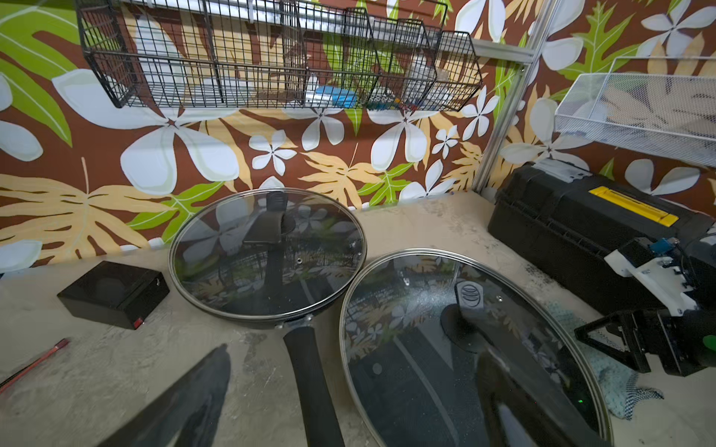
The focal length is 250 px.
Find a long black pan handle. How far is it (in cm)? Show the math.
Pixel: (309, 387)
Edges: (298, 392), (326, 385)
Size in pixels = sqrt((326 - 298)^2 + (392 - 385)^2) = 29 px
Physical size: about 2.6 cm
Depth = focal length * physical size / size in pixels = 250 * 2.6 / 29 = 22.4 cm
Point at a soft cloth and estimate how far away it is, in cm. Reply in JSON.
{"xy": [617, 377], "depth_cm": 39.2}
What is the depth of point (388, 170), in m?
0.711
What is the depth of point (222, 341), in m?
0.365
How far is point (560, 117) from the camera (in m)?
0.553
